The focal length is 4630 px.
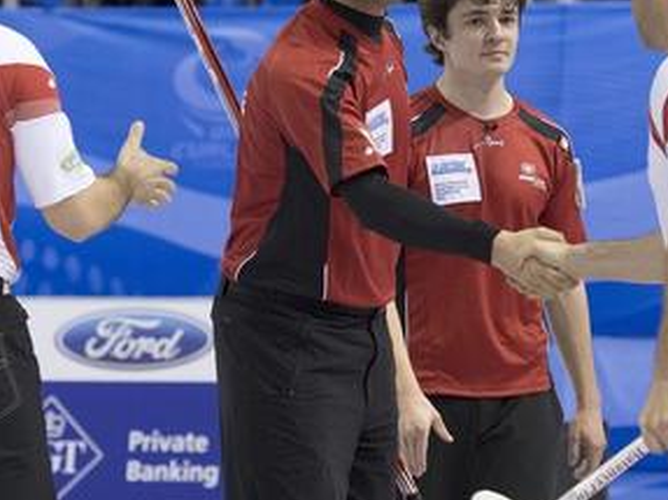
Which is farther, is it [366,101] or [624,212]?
[624,212]

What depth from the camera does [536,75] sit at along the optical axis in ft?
58.8

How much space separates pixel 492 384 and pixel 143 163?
2.53m

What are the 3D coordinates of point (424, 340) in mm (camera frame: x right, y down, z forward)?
(231, 231, 11778)

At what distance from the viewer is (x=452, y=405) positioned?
458 inches

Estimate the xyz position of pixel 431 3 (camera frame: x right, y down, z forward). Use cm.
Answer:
(25, -64, 1204)

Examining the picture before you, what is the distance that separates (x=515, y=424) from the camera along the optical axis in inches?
459

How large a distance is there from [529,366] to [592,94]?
612 cm

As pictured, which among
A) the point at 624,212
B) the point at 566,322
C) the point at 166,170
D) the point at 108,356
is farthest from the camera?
the point at 624,212

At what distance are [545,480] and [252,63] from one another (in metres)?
6.87

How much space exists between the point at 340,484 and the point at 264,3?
41.2 ft

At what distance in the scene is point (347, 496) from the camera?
10274mm

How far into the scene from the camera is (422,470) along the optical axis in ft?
37.1

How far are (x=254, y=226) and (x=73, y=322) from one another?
4.89 metres

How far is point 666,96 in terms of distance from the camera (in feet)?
29.6

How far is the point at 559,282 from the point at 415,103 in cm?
202

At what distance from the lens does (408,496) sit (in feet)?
35.7

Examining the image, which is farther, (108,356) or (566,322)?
(108,356)

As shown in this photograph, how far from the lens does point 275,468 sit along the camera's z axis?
32.4 feet

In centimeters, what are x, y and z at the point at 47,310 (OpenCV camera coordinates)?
(-92, 19, 1493)

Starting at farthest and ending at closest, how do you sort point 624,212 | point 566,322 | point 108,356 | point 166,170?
point 624,212
point 108,356
point 566,322
point 166,170

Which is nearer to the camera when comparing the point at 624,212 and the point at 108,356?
the point at 108,356

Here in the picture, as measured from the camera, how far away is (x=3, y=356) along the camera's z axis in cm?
902
